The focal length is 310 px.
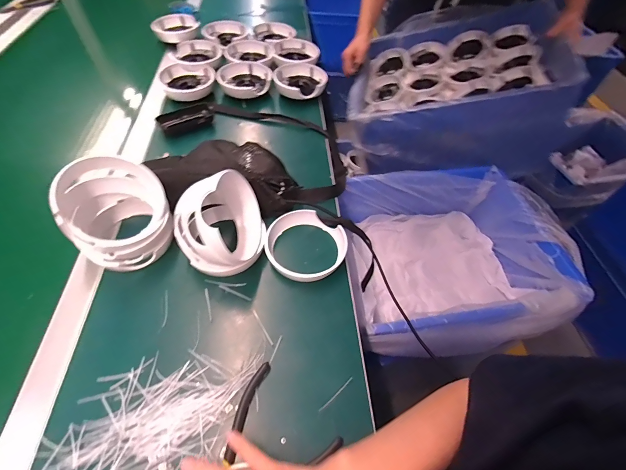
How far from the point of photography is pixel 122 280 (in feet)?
1.41

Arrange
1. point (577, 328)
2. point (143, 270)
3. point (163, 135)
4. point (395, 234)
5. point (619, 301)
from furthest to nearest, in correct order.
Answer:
1. point (577, 328)
2. point (619, 301)
3. point (395, 234)
4. point (163, 135)
5. point (143, 270)

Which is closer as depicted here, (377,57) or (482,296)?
(482,296)

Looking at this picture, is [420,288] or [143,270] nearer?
[143,270]

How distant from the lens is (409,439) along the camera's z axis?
26.8 cm

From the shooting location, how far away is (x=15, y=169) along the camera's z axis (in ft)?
2.53

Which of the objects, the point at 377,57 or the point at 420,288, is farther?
the point at 377,57

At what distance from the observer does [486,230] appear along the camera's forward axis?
3.050 ft

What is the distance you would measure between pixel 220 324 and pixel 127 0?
5.110ft

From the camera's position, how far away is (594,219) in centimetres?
114.7

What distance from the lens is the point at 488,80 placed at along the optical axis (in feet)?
2.81

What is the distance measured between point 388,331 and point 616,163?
1.79 meters

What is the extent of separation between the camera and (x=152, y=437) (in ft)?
1.06

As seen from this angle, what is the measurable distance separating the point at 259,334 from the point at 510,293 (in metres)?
0.76

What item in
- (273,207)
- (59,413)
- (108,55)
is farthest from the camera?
(108,55)

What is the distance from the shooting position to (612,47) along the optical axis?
57.06 inches

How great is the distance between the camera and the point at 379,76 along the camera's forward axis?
1071mm

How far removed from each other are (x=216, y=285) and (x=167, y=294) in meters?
0.06

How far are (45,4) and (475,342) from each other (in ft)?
5.12

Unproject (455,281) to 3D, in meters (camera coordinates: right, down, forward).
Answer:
(0.402, 0.130, 0.876)

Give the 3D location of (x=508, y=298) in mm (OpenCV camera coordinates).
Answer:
(530, 171, 840)

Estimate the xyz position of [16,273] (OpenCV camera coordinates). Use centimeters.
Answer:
(-70.3, 9.2, 73.6)

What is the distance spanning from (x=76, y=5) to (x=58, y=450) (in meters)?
1.52
